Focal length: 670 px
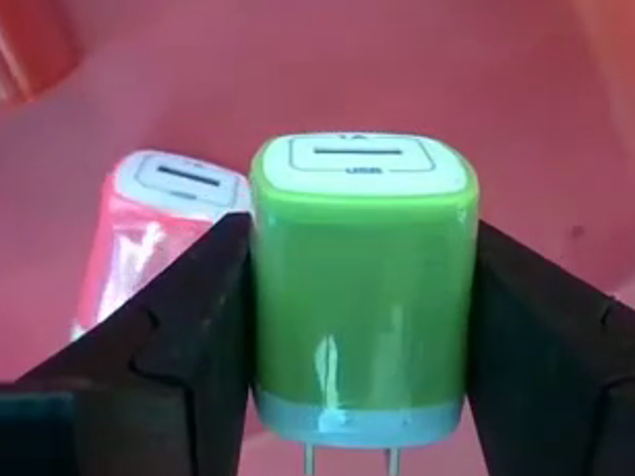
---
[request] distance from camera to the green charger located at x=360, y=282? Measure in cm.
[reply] 7.9 cm
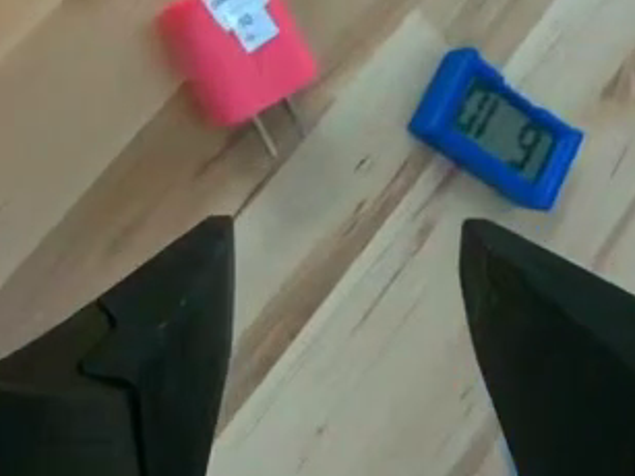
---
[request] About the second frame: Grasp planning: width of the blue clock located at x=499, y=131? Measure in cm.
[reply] 3.5 cm
